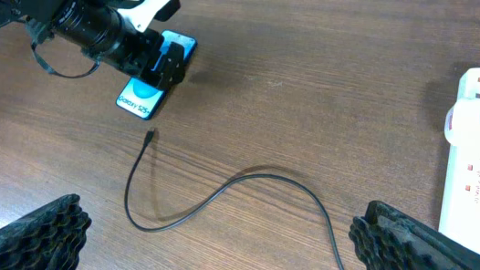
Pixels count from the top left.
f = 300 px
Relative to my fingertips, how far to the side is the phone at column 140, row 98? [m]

Around 0.137 metres to the left.

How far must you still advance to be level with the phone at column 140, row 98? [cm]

Around 36.6 centimetres to go.

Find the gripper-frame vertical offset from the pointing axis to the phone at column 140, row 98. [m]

Move 0.116 metres down.

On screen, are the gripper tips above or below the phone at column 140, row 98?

In the shot, the gripper tips are below the phone at column 140, row 98.

